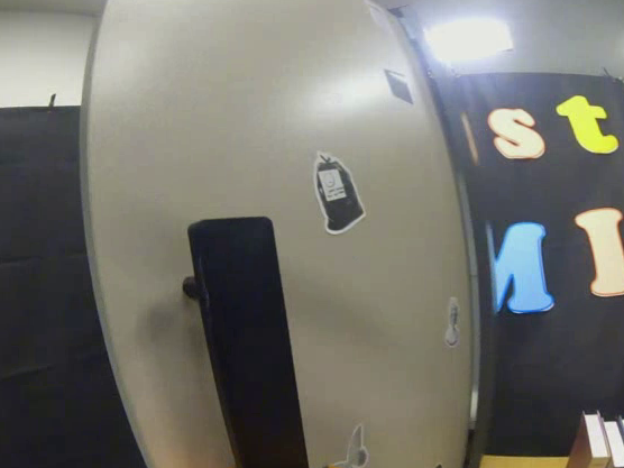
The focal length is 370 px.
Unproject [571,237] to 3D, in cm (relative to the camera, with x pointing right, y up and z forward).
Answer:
(74.0, 4.0, 87.1)

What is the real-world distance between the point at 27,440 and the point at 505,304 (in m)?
1.495

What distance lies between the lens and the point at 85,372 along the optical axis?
2.906 feet

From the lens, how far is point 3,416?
652 mm

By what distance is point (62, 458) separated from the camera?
721mm

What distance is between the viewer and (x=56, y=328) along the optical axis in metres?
0.869

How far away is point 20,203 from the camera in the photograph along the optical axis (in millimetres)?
888

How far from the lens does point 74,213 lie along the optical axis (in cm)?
100.4

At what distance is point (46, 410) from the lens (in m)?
0.756

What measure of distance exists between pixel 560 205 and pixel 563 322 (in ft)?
1.250

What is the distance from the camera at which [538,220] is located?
0.929 metres

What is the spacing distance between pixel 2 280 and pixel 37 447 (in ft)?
1.950

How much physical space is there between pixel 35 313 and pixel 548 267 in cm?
148.9

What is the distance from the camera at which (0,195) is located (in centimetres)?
84.3

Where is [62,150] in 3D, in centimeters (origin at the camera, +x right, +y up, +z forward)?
(-82.1, 38.2, 102.3)

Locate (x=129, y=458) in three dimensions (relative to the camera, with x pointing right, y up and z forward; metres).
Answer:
(-0.601, -0.803, 0.870)

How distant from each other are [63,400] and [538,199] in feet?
5.138

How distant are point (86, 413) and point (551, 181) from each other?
1.620 metres
